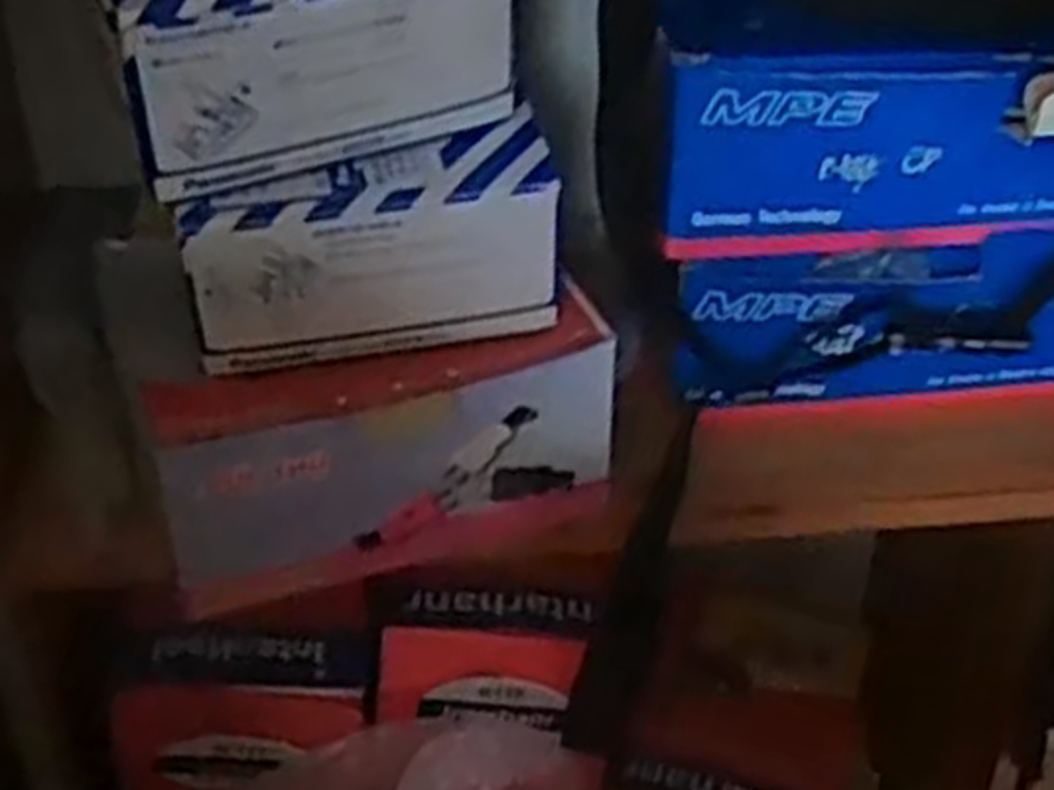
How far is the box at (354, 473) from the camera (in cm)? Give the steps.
Opposite edges: (160, 503), (615, 392)
True size: about 18.7 cm
Apparent size = sqrt((615 - 160)^2 + (503 - 392)^2) = 468 px
Focal length: about 1470 px
Depth = focal length * true size / apparent size = 1470 * 18.7 / 468 = 58.7 cm
